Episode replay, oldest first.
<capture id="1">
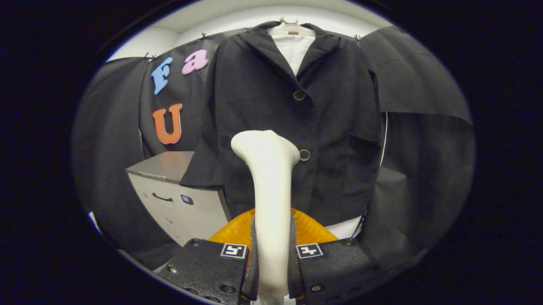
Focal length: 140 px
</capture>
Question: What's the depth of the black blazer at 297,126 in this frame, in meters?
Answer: I'd estimate 0.238 meters.

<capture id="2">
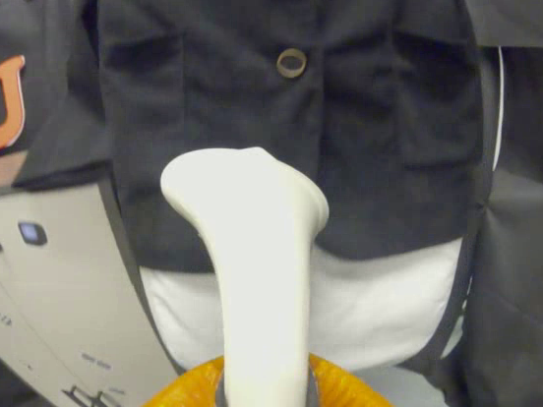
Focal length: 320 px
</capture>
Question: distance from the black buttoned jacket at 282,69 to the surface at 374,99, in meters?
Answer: Approximately 0.079 meters.

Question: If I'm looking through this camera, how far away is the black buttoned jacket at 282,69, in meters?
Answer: 0.230 meters from the camera.

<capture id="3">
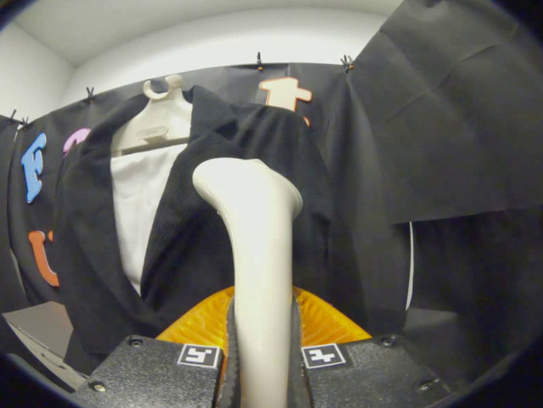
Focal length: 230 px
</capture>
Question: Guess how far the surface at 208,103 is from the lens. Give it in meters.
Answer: Looks like 0.258 meters.

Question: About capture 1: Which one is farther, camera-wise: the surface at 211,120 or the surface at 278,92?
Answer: That would be the surface at 211,120.

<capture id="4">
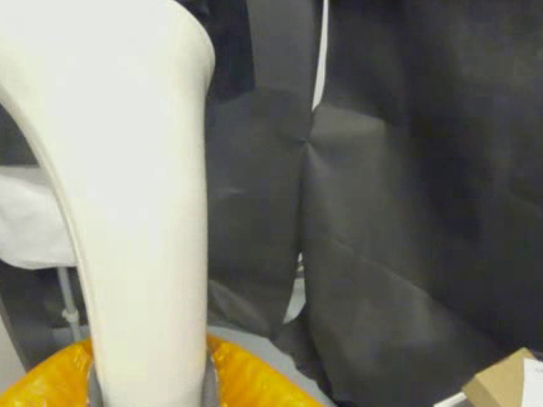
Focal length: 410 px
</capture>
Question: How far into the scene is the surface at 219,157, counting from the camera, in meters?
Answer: Estimated at 1.178 meters.

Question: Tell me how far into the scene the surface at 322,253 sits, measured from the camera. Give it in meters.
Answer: 1.284 meters from the camera.

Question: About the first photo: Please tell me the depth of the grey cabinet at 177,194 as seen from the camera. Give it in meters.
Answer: It's 0.310 meters away.

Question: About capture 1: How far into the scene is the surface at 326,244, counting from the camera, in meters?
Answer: Somewhere near 0.064 meters.

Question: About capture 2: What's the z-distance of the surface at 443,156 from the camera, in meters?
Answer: Estimated at 0.252 meters.

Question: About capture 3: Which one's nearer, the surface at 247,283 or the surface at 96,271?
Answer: The surface at 247,283 sits closer.

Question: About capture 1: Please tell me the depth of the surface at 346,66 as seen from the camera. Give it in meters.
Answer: I'd say 0.217 meters.

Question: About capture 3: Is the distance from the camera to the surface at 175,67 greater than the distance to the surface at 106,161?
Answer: yes

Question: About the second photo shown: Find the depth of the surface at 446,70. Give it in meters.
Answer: Looks like 0.227 meters.

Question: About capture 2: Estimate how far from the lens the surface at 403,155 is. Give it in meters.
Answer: 0.252 meters.

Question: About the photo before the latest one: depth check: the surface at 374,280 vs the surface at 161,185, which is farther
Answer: The surface at 374,280 is further.

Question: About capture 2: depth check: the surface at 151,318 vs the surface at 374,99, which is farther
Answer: The surface at 151,318, by depth.

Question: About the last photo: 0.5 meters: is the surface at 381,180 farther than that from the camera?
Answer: yes

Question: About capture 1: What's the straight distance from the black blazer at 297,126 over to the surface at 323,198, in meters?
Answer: About 0.173 meters apart.

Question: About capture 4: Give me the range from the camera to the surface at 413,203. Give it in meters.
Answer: Close to 0.941 meters.

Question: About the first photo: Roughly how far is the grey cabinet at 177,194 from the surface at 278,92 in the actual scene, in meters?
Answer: 0.405 meters or so.

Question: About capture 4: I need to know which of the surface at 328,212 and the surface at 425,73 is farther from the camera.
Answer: The surface at 328,212 is further away.

